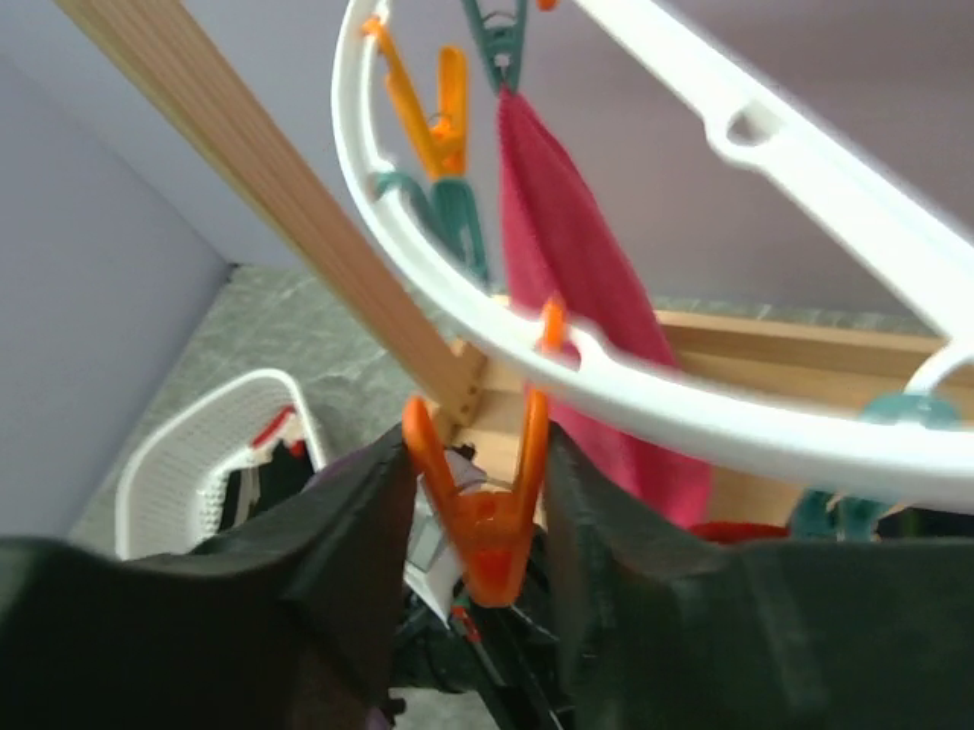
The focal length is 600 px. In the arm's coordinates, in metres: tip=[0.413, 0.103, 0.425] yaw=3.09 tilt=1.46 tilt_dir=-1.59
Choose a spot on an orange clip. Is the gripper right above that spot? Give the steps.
Orange clip: at (487, 533)
Spot straight below the gripper: (674, 650)
Gap right in the picture ≈ 0.001 m
Gap up in the picture ≈ -0.023 m (as if seen from straight overhead; perspective puts the point's pixel above the landing spot)
Picture right, in the arm's axes = (cos(yaw), sin(yaw)) = (cos(3.09), sin(3.09)) = (-0.999, 0.052)
Picture up, in the arm's axes = (-sin(yaw), cos(yaw)) = (-0.052, -0.999)
Move = gap right · picture right + gap up · picture up = 0.001 · (-0.999, 0.052) + (-0.023) · (-0.052, -0.999) = (0.000, 0.023) m
New position = tip + move = (0.413, 0.103) + (0.000, 0.023) = (0.413, 0.126) m
Distance to move = √(0.000² + 0.023²) = 0.023 m
Lined up (within 0.02 m)? 0.023 ≥ 0.02, so no
